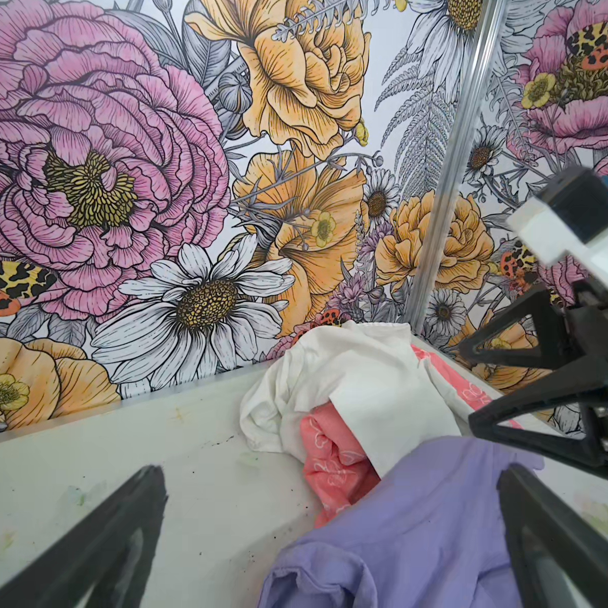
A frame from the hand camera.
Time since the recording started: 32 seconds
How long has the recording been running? 32 seconds
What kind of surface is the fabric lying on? A white, slightly stained tabletop
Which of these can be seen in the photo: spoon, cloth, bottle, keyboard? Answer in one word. Cloth
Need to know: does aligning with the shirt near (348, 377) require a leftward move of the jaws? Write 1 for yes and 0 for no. 0
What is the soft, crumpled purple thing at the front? A piece of purple fabric
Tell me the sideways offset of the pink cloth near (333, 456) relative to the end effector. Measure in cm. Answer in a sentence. The off-center distance of the pink cloth near (333, 456) from the gripper centerline is 0.4cm right.
